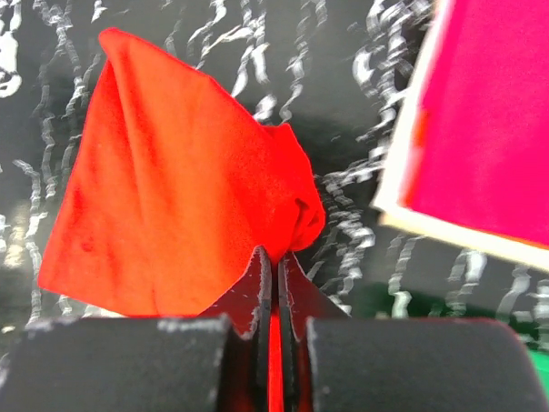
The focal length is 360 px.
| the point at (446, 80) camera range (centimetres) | 23.8 |
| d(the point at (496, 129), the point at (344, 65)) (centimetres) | 12.9 |
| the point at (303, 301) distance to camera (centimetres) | 8.9 |
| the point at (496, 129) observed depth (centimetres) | 23.5 |
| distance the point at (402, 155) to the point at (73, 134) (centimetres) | 27.0 |
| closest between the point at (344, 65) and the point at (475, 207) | point at (475, 207) |
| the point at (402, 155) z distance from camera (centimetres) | 27.3 |
